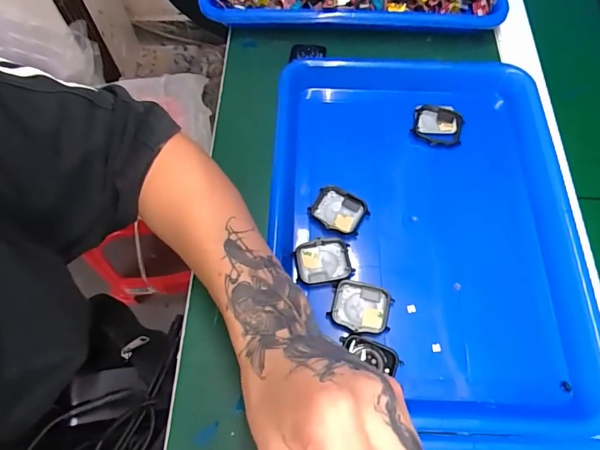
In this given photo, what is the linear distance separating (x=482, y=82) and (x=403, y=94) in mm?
77

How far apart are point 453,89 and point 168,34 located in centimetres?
123.6

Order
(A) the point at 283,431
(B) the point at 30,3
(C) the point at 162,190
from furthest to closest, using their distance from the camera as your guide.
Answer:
(B) the point at 30,3 → (C) the point at 162,190 → (A) the point at 283,431

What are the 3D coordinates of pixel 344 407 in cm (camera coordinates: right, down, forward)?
(1.8, 7.3, 16.9)

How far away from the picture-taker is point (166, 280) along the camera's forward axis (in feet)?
3.193

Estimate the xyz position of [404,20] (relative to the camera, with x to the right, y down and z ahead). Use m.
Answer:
(0.109, -0.213, 0.438)

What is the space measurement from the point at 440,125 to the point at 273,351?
290 millimetres

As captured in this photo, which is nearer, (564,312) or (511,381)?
(511,381)

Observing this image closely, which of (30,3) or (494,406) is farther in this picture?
(30,3)

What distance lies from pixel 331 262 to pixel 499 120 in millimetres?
236

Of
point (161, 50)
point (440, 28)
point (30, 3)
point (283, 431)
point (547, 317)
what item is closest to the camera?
point (283, 431)

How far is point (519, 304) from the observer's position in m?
0.354

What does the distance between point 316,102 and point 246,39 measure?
0.112 metres

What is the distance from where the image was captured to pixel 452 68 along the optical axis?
41.4 centimetres

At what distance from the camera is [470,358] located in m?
0.325

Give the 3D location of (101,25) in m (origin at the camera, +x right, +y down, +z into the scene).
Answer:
(-0.564, -0.565, 1.192)

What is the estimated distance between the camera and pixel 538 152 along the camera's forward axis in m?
0.421

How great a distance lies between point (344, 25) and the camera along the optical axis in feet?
1.490

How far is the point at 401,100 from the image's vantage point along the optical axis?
0.432 m

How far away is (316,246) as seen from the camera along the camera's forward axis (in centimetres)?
35.6

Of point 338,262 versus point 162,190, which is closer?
point 162,190

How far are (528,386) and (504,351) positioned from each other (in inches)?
1.11

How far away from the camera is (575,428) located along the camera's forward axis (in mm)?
281
